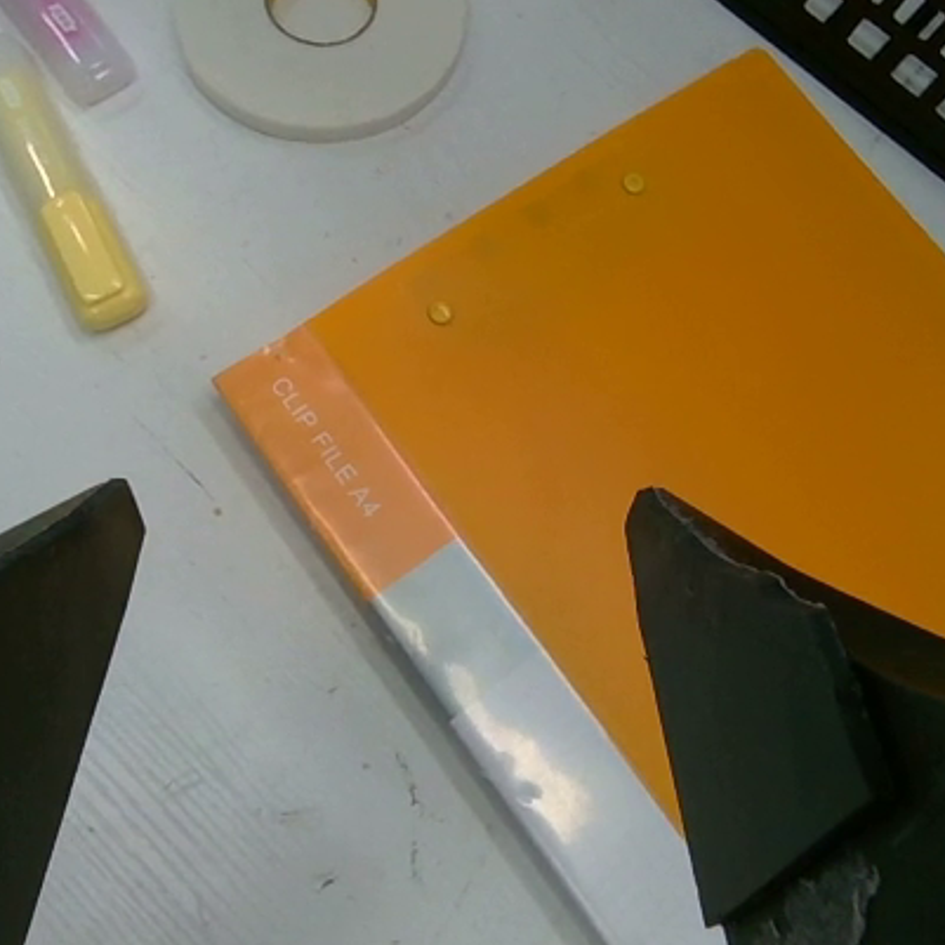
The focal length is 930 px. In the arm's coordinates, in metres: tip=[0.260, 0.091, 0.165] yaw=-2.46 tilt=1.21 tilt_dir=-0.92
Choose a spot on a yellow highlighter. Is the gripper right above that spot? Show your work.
Yellow highlighter: pixel (3, 81)
Where the gripper would land: (358, 609)
Error right in the picture ≈ -0.130 m
Error up in the picture ≈ 0.180 m
Picture right, in the arm's axes = (cos(yaw), sin(yaw)) = (cos(-2.46), sin(-2.46)) = (-0.777, -0.630)
Picture up, in the arm's axes = (-sin(yaw), cos(yaw)) = (0.630, -0.777)
Move = error right × picture right + error up × picture up = -0.130 × (-0.777, -0.630) + 0.180 × (0.630, -0.777) = (0.214, -0.058) m
Target = tip + move = (0.260, 0.091) + (0.214, -0.058) = (0.474, 0.033) m
Length of the move = √(0.214² + (-0.058)²) = 0.222 m
Lined up (within 0.02 m)? 0.222 ≥ 0.02, so no
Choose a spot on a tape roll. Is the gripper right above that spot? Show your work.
Tape roll: pixel (286, 86)
Where the gripper would land: (358, 609)
Error right in the picture ≈ -0.031 m
Error up in the picture ≈ 0.184 m
Picture right, in the arm's axes = (cos(yaw), sin(yaw)) = (cos(-2.46), sin(-2.46)) = (-0.777, -0.630)
Picture up, in the arm's axes = (-sin(yaw), cos(yaw)) = (0.630, -0.777)
Move = error right × picture right + error up × picture up = -0.031 × (-0.777, -0.630) + 0.184 × (0.630, -0.777) = (0.140, -0.123) m
Target = tip + move = (0.260, 0.091) + (0.140, -0.123) = (0.400, -0.032) m
Length of the move = √(0.140² + (-0.123)²) = 0.186 m
Lined up (within 0.02 m)? 0.186 ≥ 0.02, so no
